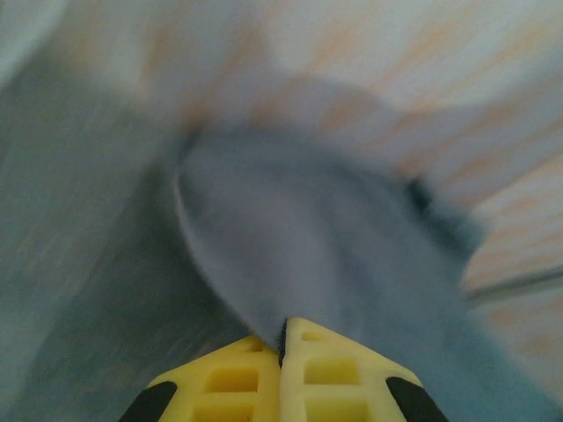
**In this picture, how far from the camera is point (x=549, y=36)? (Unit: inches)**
13.5 in.

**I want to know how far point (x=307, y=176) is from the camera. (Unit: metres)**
0.435 m.

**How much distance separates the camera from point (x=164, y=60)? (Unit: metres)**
0.394 m.

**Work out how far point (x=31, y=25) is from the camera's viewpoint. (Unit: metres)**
0.271 m.

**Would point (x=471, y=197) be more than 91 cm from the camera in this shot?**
No.

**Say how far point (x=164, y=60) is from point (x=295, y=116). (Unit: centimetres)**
16.9 cm.

